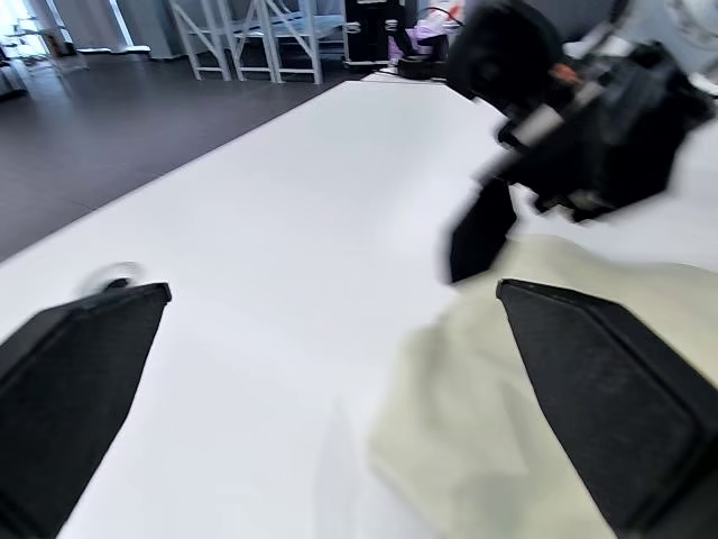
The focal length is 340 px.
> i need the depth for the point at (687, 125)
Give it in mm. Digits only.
151
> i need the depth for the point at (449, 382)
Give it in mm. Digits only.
220
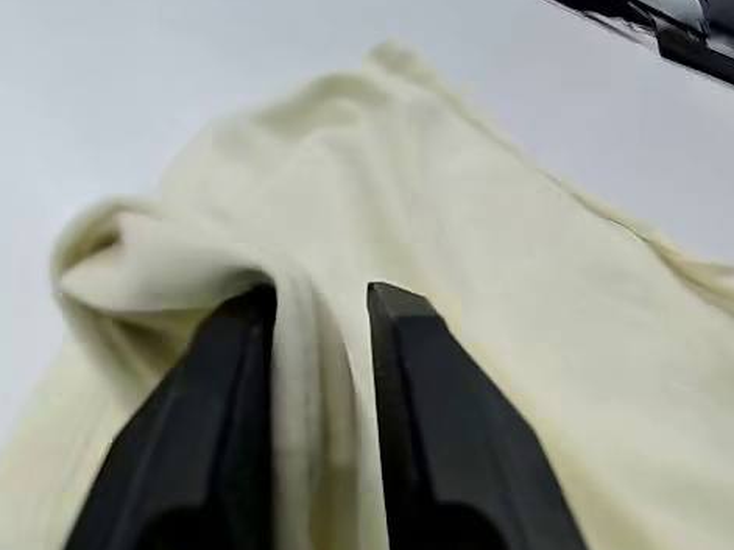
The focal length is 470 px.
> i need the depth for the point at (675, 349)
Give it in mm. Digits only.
203
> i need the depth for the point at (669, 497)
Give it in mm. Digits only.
150
